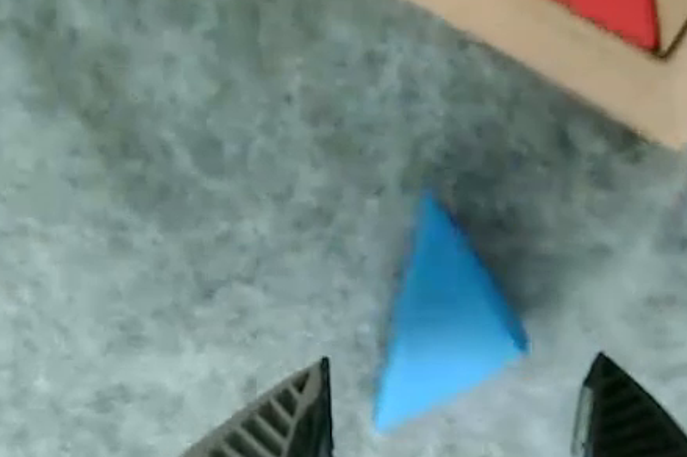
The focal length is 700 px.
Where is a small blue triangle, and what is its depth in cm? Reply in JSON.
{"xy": [457, 331], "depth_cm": 12.6}
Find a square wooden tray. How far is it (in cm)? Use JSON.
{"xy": [665, 96], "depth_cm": 10.4}
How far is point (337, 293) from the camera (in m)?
0.132
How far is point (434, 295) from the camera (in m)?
0.124
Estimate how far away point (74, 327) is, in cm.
13.9
